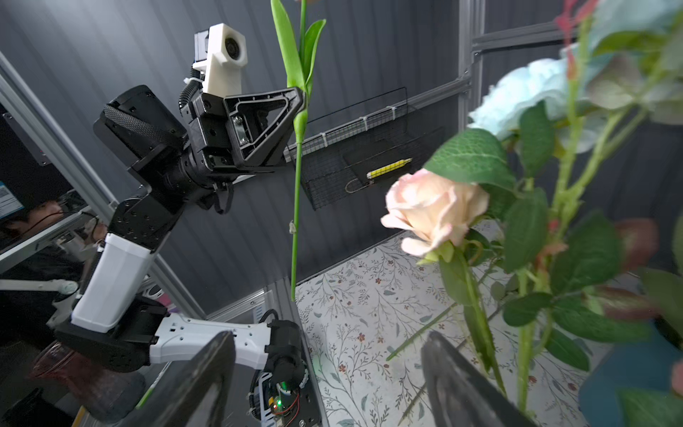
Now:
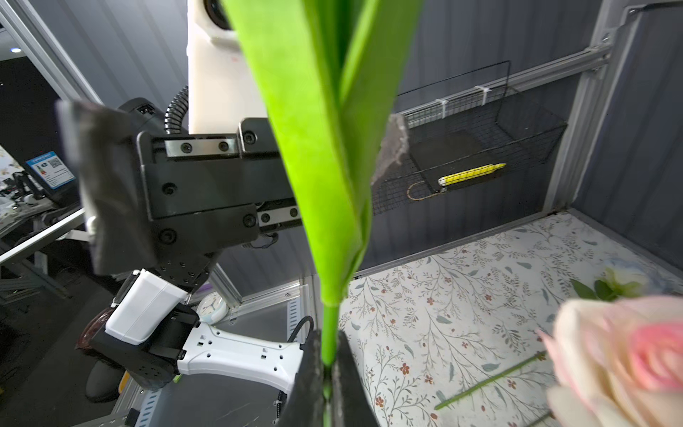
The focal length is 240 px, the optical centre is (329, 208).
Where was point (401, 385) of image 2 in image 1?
[359, 350]
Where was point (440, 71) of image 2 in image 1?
[358, 96]
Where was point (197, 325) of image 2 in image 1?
[168, 315]
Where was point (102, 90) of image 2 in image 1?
[63, 120]
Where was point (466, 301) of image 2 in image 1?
[405, 275]
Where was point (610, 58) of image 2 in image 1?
[472, 84]
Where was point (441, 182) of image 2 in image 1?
[368, 175]
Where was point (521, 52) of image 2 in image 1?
[414, 81]
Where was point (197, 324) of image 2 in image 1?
[168, 314]
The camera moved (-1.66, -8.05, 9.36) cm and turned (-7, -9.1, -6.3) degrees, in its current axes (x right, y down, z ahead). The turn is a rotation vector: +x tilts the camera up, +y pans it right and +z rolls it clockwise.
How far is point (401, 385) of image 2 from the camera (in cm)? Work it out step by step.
Match in image 1: (359, 350)
Lens distortion: small, but non-square pixels can throw off triangulation
Depth by eye ≈ 47.3 cm
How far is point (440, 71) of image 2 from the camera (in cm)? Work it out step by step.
Match in image 1: (358, 96)
Lens distortion: small, but non-square pixels can throw off triangulation
Depth by eye ≈ 50.0 cm
